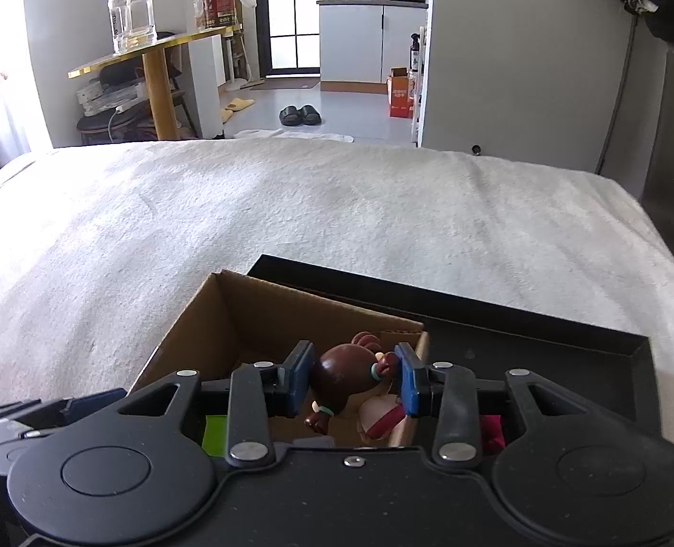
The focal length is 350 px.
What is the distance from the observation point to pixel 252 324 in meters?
0.265

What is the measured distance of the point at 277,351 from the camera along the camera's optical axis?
282 mm

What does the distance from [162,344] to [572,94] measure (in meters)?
1.702

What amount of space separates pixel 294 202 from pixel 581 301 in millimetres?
411

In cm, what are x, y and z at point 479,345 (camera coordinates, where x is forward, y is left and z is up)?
(30.2, -13.1, -6.7)

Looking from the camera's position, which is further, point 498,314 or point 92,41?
point 92,41

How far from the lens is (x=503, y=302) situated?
1.152ft

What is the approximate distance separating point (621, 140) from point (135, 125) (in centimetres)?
212.5

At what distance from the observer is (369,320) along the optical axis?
21.9 centimetres

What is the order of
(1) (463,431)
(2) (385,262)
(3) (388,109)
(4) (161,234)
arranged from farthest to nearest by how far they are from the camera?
(3) (388,109), (4) (161,234), (2) (385,262), (1) (463,431)

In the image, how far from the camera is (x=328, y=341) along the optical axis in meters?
0.248

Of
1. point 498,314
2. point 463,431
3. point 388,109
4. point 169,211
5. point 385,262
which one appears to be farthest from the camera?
point 388,109

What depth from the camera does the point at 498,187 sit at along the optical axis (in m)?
0.529

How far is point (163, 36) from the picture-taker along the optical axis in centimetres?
122.7

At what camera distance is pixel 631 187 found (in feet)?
3.537

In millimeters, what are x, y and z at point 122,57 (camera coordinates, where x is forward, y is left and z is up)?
(602, 519, 503)

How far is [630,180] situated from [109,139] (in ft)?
7.300

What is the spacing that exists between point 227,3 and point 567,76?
1364 mm

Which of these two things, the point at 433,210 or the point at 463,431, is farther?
the point at 433,210

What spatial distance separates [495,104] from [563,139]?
1.245 feet

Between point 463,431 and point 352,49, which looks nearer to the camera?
point 463,431

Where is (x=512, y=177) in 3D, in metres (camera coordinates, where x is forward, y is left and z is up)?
(0.553, -0.309, 0.170)

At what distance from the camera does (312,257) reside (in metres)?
0.416
